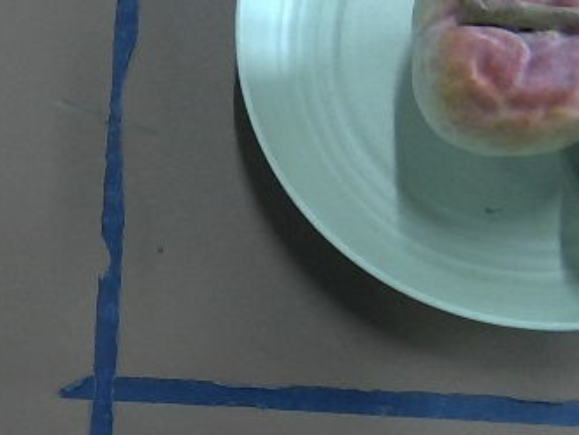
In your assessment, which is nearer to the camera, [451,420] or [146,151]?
[451,420]

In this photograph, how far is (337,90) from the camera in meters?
0.33

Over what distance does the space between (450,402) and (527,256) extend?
0.209 feet

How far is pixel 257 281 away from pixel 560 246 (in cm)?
11.9

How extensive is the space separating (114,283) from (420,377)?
0.427 ft

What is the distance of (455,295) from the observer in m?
0.30

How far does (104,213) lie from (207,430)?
100 millimetres

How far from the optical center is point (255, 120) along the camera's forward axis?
12.17 inches

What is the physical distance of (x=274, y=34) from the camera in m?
0.33

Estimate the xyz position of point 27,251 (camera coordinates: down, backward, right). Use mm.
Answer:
(14, -339, -111)

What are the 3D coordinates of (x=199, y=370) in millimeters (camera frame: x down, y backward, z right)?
(63, -327, -37)

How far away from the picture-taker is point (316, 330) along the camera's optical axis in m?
0.33

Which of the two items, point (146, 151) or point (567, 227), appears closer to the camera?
point (567, 227)

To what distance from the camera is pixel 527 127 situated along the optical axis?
26.9cm

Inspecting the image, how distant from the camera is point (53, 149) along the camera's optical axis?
344mm

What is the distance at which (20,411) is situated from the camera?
33.0 centimetres

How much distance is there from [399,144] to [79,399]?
0.548ft

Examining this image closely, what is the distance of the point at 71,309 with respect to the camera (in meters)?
0.33

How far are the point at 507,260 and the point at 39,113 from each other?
0.667 feet

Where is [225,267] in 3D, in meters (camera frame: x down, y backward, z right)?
(0.021, -0.332, -0.026)
